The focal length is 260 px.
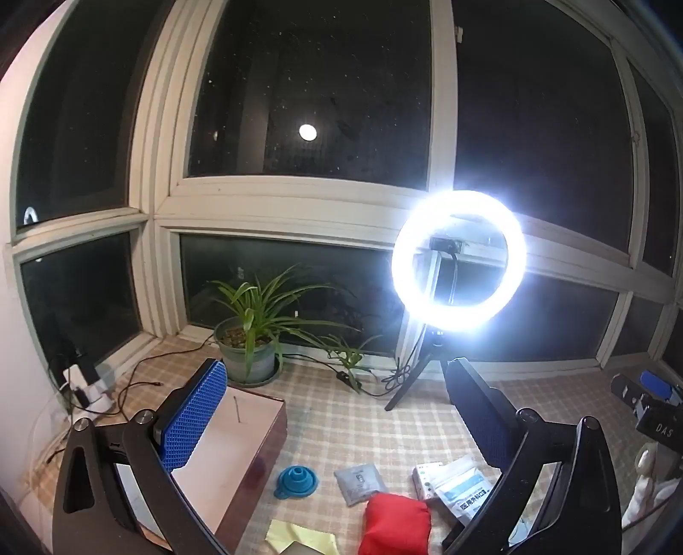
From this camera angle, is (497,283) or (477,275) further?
(477,275)

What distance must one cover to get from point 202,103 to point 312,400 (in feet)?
2.588

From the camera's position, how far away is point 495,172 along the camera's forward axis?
1.697ft

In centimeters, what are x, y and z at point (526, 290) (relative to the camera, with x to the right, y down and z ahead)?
(53.7, 2.1, 60.5)

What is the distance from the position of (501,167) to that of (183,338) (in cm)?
99.7

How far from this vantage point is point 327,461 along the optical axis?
0.394 metres

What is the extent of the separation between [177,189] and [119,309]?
36.5cm

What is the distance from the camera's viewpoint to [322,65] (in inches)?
17.91

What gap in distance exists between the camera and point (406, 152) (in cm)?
50.7

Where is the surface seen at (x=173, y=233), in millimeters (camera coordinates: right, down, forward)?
(-451, -138, 620)

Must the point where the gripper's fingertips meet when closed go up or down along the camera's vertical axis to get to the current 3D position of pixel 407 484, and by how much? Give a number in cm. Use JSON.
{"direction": "down", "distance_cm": 31.4}

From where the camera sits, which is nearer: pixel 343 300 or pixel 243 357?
pixel 243 357

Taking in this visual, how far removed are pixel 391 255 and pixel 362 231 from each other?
0.359 ft

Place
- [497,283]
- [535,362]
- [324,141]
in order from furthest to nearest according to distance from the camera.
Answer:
[535,362], [324,141], [497,283]

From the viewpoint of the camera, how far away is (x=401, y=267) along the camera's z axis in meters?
0.437

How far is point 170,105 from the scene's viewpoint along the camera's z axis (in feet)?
1.547

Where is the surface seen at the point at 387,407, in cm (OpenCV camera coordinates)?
(11.3, 27.6, 53.3)

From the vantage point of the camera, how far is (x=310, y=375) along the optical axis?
0.634m

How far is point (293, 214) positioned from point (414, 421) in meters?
0.522

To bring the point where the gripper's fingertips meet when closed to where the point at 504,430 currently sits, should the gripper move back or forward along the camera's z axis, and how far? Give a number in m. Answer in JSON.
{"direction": "back", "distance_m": 0.072}

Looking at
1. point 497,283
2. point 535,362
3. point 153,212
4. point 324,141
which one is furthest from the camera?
point 535,362

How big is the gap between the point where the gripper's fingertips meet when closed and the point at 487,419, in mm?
80

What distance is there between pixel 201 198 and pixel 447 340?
64.7 cm

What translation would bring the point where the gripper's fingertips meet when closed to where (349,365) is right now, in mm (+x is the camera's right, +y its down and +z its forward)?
(30, 157, 463)

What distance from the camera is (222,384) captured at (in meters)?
0.099

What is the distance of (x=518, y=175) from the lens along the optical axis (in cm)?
51.0

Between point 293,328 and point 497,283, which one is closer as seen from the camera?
point 497,283
